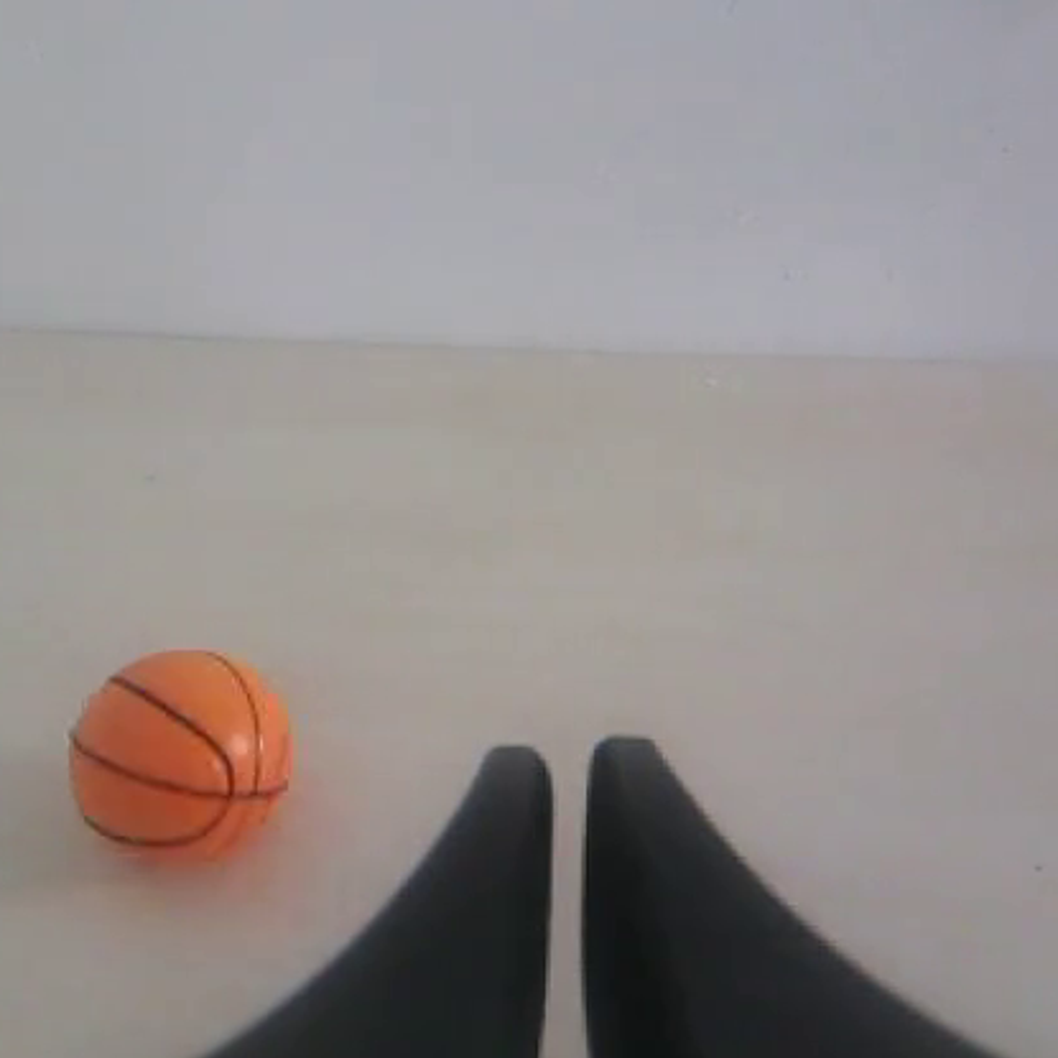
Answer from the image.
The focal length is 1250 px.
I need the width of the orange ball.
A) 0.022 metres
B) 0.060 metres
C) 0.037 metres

B

